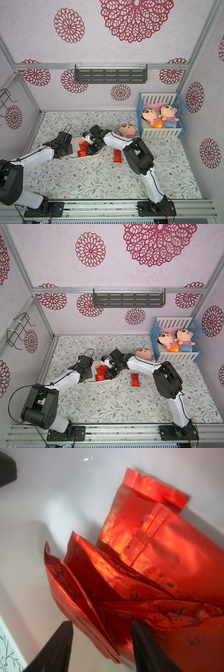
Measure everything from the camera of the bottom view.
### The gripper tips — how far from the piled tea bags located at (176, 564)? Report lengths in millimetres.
The gap is 71 mm.

